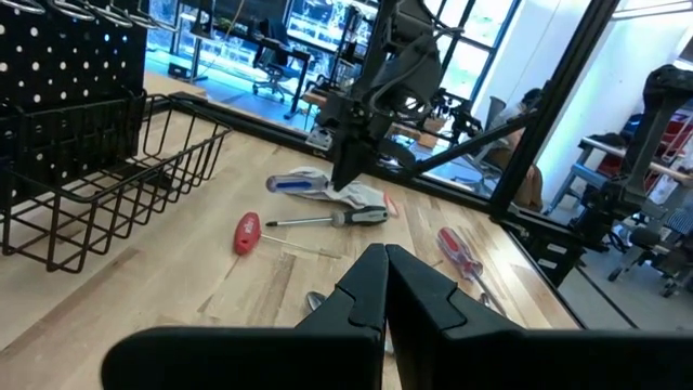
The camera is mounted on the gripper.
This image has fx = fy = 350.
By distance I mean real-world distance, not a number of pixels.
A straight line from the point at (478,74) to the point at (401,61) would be 3824 millimetres long.
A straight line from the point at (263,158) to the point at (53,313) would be 349 millimetres long.
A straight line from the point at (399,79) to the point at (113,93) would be 324 millimetres long.
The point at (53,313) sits 225 millimetres from the camera.
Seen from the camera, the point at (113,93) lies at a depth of 384 millimetres.
